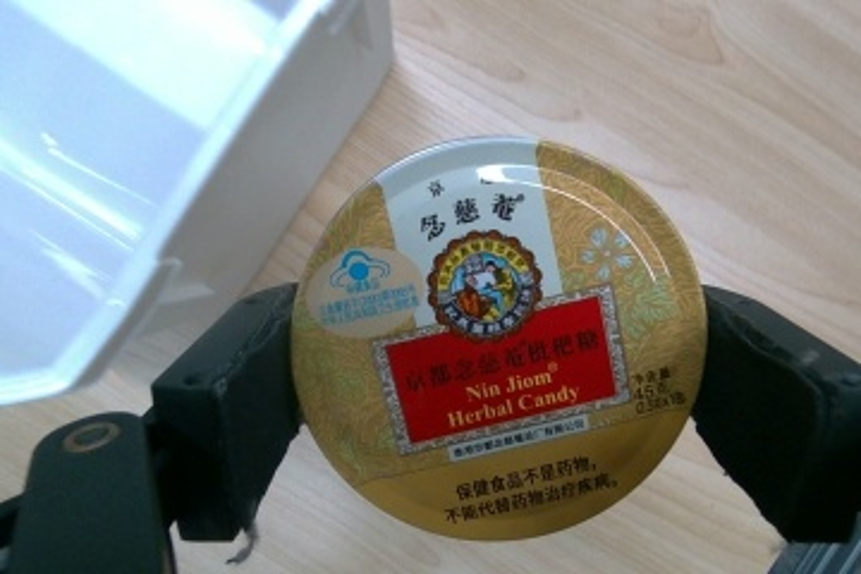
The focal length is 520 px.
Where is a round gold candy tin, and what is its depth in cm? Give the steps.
Position in the image: (501, 336)
Edges: (292, 339), (704, 339)
Apparent size = 704 - 292 = 412 px
Physical size ≈ 5.9 cm
Depth = focal length · physical size / apparent size = 520 · 5.9 / 412 = 7.4 cm
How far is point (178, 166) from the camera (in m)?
0.246
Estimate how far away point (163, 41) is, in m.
0.244
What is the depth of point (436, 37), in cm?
24.9
